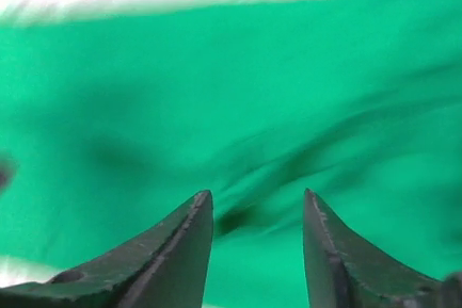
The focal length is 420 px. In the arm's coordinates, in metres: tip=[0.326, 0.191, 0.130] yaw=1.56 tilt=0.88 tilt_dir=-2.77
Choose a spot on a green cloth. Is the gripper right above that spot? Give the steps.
Green cloth: pixel (431, 101)
Going straight down, the gripper lands at: (339, 168)
Offset right in the image ≈ 0.050 m
Offset up in the image ≈ 0.038 m
Image right, in the arm's axes = (cos(yaw), sin(yaw)) = (cos(1.56), sin(1.56)) = (0.011, 1.000)
Image up, in the arm's axes = (-sin(yaw), cos(yaw)) = (-1.000, 0.011)
Move = offset right × image right + offset up × image up = 0.050 × (0.011, 1.000) + 0.038 × (-1.000, 0.011) = (-0.037, 0.050) m
New position = tip + move = (0.326, 0.191) + (-0.037, 0.050) = (0.289, 0.241) m
Length of the move = √((-0.037)² + 0.050²) = 0.062 m
Lined up (within 0.02 m)? 0.062 ≥ 0.02, so no
